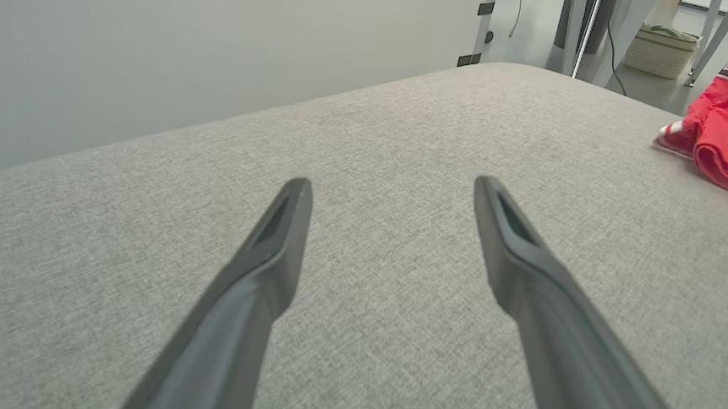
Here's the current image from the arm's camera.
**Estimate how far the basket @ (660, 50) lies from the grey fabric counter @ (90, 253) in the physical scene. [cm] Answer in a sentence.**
They're about 214.6 centimeters apart.

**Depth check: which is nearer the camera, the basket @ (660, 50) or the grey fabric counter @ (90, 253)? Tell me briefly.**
The grey fabric counter, I think.

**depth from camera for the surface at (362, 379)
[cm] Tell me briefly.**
14.4 centimeters.

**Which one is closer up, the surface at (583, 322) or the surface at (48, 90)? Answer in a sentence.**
The surface at (583, 322) is in front.

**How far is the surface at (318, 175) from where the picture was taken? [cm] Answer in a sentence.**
It's 24.2 centimeters away.

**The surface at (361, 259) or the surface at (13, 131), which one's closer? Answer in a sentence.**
The surface at (361, 259) is closer.

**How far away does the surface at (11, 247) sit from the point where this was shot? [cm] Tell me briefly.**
Close to 17.8 centimeters.

